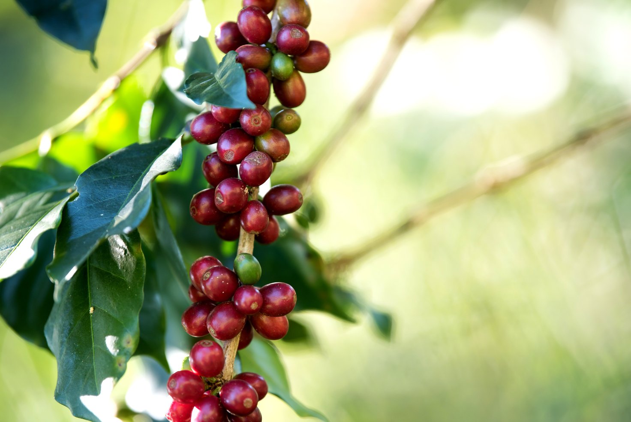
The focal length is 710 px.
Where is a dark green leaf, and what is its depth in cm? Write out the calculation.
Pixel: (109, 200)
Endpoints: (48, 270), (165, 139)
Size in pixels = √((165 − 48)² + (270 − 139)²) = 176 px
True size ≈ 6.4 cm
Depth = focal length × true size ÷ size in pixels = 710 × 6.4 ÷ 176 = 25.8 cm
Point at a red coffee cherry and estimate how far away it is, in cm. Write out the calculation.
Pixel: (283, 199)
Endpoints: (263, 203), (301, 195)
Size in pixels = √((301 − 263)² + (203 − 195)²) = 39 px
True size ≈ 1.5 cm
Depth = focal length × true size ÷ size in pixels = 710 × 1.5 ÷ 39 = 27.3 cm
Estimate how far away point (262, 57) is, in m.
0.275
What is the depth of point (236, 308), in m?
0.255
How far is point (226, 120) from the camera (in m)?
0.270
